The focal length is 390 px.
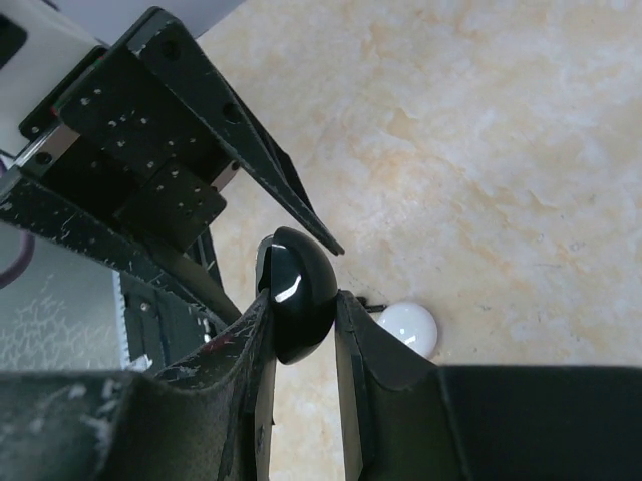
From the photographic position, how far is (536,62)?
0.344 meters

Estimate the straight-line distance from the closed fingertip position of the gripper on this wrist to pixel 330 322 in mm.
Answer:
19

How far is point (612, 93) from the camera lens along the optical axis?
0.310 metres

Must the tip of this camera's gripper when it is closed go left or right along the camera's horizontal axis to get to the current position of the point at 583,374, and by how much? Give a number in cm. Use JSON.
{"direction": "right", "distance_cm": 2.7}

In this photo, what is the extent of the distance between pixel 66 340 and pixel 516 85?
59.1 centimetres

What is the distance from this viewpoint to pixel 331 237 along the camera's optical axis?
7.21 inches

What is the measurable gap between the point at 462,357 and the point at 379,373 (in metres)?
0.261

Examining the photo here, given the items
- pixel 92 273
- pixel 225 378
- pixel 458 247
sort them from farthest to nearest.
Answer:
pixel 92 273 > pixel 458 247 > pixel 225 378

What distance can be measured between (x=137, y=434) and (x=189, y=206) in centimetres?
19.0

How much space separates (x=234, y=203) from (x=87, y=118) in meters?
0.296

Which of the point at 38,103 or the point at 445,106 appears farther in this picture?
the point at 445,106

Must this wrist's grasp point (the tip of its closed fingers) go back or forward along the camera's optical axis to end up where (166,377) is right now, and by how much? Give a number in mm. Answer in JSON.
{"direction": "back", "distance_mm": 79}

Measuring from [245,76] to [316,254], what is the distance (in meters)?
0.446

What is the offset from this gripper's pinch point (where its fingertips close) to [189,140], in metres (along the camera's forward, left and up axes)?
(0.041, 0.060, 0.070)

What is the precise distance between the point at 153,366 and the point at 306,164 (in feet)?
0.907

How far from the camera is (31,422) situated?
31 millimetres

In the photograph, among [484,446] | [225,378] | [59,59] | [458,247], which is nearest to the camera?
[484,446]

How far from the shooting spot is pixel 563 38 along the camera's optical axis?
340mm

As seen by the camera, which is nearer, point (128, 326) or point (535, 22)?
point (535, 22)

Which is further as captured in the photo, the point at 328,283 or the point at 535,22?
the point at 535,22

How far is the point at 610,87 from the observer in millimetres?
312

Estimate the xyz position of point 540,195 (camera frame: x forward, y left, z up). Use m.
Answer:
(0.312, -0.175, 0.038)

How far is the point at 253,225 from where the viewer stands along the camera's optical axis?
0.432m

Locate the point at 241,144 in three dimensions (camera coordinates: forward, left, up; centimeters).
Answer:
(17.0, 3.4, 4.3)

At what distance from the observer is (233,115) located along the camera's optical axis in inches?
6.72

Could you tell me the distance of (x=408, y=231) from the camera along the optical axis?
1.156 feet

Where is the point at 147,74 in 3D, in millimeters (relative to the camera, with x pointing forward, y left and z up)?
(161, 71, 70)
